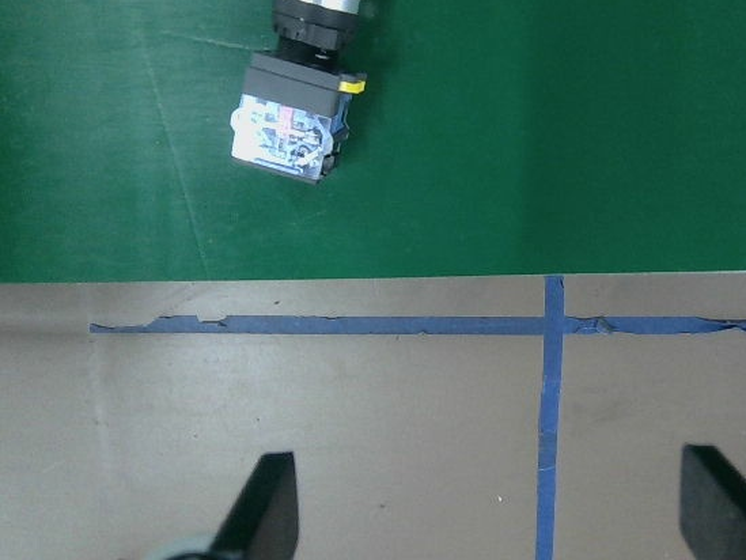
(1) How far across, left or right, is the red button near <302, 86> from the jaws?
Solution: left 0.059 m
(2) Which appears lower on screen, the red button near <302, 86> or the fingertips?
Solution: the fingertips
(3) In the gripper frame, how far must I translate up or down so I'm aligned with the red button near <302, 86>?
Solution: up 0.101 m
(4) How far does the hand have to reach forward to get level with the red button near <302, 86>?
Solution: 0.069 m
